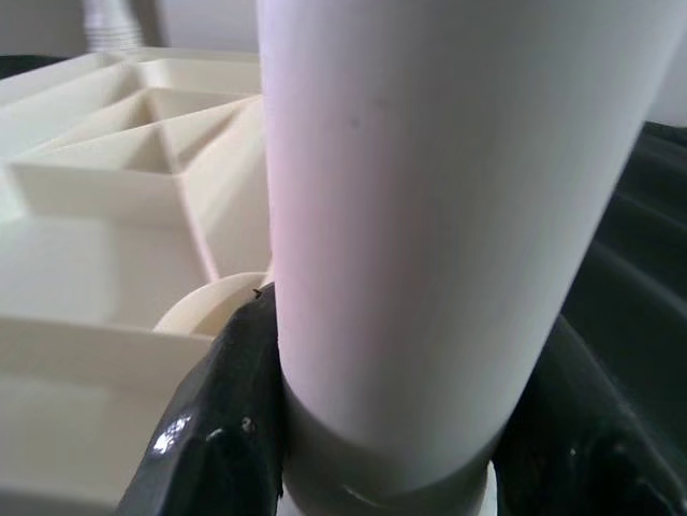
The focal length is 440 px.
Q1. Need depth of the spot at pixel (26, 163) from the camera.
A1. about 23.0 cm

Q2. Could you estimate how far the spot at pixel (164, 144) is from the camera?
A2. about 26.4 cm

Q3. how far away is the spot at pixel (488, 340) from the spot at pixel (26, 163)
A3. about 26.5 cm

Q4. Please verify whether the lens is less than 5 cm from the spot at pixel (317, 495). Return a boolean.
A4. false

Q5. Is the spot at pixel (376, 490) less than 3 cm away from where the picture was taken? Return a boolean.
A5. false

Q6. what depth is the spot at pixel (253, 341) at
A6. about 6.5 cm

